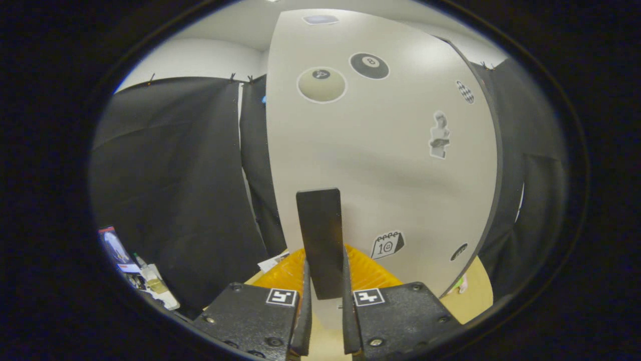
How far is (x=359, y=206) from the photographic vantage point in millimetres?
137

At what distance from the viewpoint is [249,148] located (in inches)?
39.60

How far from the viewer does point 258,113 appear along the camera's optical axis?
3.140ft

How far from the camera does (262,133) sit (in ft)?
3.224

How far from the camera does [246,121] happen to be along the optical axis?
973mm

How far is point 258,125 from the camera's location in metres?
0.973

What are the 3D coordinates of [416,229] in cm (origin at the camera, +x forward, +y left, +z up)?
(14.0, -9.4, -5.6)

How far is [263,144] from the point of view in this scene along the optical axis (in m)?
0.997

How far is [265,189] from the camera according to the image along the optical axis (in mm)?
1067

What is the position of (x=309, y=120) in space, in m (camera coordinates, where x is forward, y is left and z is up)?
(0.130, 0.014, 0.061)

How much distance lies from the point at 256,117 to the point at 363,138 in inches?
42.90
